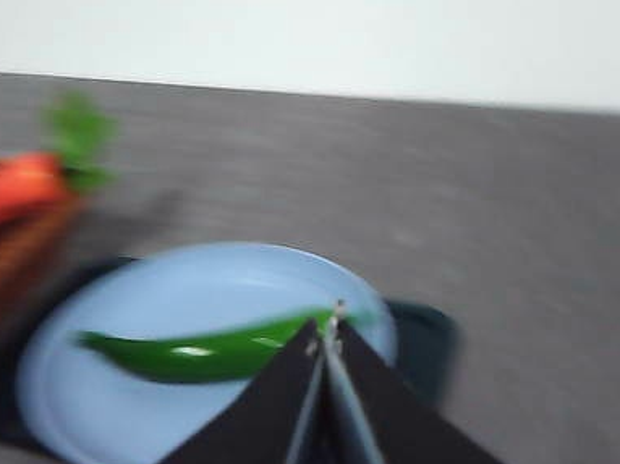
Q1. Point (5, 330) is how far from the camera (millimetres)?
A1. 482 mm

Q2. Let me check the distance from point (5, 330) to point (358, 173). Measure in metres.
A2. 0.308 m

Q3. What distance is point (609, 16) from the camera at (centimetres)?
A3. 67.0 cm

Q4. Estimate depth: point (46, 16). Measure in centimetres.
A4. 81.8 cm

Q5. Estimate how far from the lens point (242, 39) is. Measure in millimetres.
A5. 774 mm

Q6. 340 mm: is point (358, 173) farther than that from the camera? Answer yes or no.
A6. yes

